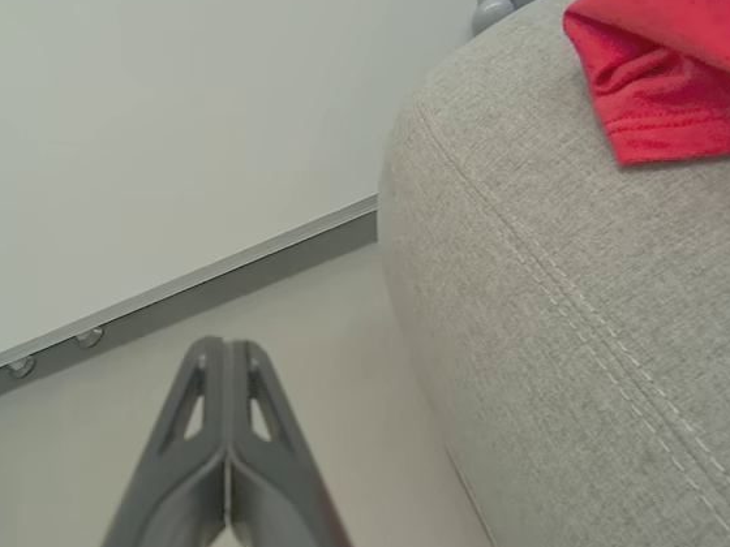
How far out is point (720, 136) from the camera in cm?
24.7

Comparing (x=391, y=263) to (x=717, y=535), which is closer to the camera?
(x=717, y=535)

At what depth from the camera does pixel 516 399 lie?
0.268 metres

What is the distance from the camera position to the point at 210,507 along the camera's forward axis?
7.3 centimetres

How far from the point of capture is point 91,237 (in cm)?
65.9

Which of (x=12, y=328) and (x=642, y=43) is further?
(x=12, y=328)

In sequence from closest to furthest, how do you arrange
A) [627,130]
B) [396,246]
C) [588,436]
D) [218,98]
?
[588,436] → [627,130] → [396,246] → [218,98]

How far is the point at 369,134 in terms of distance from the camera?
0.696 m

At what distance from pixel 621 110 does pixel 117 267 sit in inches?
22.31

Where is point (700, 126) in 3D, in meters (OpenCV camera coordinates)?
(0.111, -0.049, 0.250)

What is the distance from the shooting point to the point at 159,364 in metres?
0.741

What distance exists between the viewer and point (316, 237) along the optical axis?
83.4 centimetres

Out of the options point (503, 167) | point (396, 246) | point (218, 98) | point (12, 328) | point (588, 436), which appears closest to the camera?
point (588, 436)

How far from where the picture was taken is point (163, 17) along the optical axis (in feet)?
1.819

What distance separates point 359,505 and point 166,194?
36.5cm

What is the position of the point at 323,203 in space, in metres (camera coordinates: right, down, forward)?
(-0.046, -0.078, 0.729)

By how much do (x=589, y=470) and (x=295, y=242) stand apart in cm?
55.2

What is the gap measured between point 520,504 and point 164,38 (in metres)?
0.487

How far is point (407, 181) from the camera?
370 millimetres

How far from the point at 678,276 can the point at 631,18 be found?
0.313 feet

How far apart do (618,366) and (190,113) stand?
494 mm

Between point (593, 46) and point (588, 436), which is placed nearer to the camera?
point (588, 436)

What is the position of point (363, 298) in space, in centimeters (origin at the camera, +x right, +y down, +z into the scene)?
(-0.3, 2.9, 73.9)
